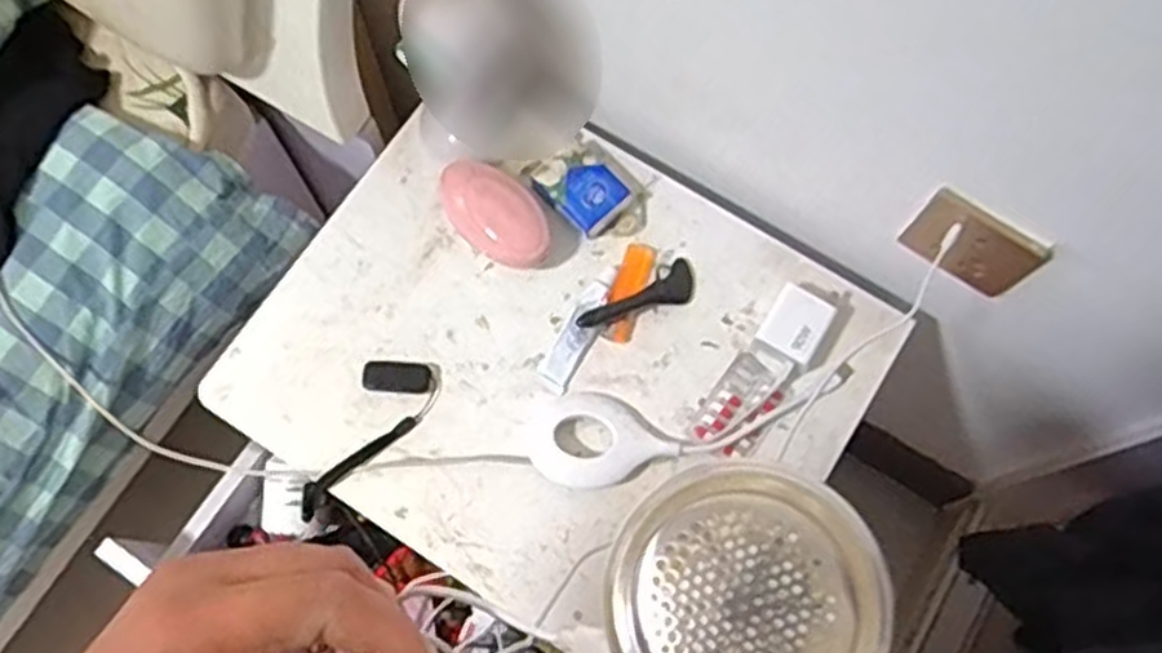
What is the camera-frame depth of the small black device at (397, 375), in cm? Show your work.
Edge pixels: (361, 374), (433, 380)
Physical size across the view ~ 5.9 cm
Apparent size = sqrt((433 - 361)**2 + (380 - 374)**2) = 72 px
Focal length ~ 960 px
Depth = focal length * physical size / apparent size = 960 * 5.9 / 72 = 78.7 cm
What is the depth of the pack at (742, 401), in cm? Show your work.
Edge pixels: (778, 358), (721, 452)
Physical size across the view ~ 8.9 cm
Apparent size = sqrt((778 - 721)**2 + (452 - 358)**2) = 110 px
Depth = focal length * physical size / apparent size = 960 * 8.9 / 110 = 77.7 cm
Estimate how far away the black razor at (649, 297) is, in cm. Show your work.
Edge pixels: (581, 327), (691, 264)
Physical size across the view ~ 10.5 cm
Apparent size = sqrt((691 - 581)**2 + (327 - 264)**2) = 127 px
Depth = focal length * physical size / apparent size = 960 * 10.5 / 127 = 79.4 cm
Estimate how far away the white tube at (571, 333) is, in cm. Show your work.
Edge pixels: (615, 270), (546, 387)
Physical size across the view ~ 11.3 cm
Apparent size = sqrt((615 - 546)**2 + (387 - 270)**2) = 136 px
Depth = focal length * physical size / apparent size = 960 * 11.3 / 136 = 79.8 cm
